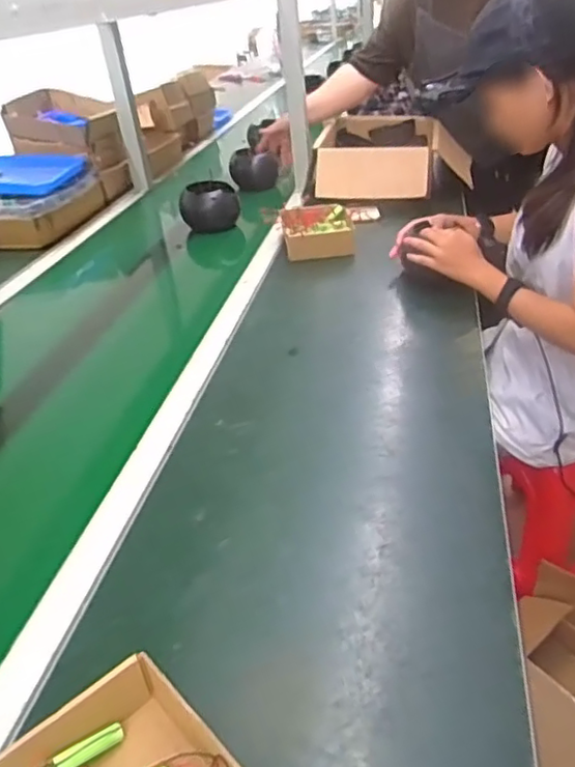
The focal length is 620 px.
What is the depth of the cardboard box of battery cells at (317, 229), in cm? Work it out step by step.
Edge pixels: (282, 233), (354, 233)
Physical size ≈ 15.1 cm
Size in pixels = 354 − 282 = 72 px
Distance from the camera = focal length × physical size ÷ size in pixels = 620 × 15.1 ÷ 72 = 130.0 cm
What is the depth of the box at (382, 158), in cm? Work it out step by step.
Edge pixels: (313, 159), (470, 159)
Physical size ≈ 40.1 cm
Size in pixels = 470 − 313 = 157 px
Distance from the camera = focal length × physical size ÷ size in pixels = 620 × 40.1 ÷ 157 = 158.4 cm
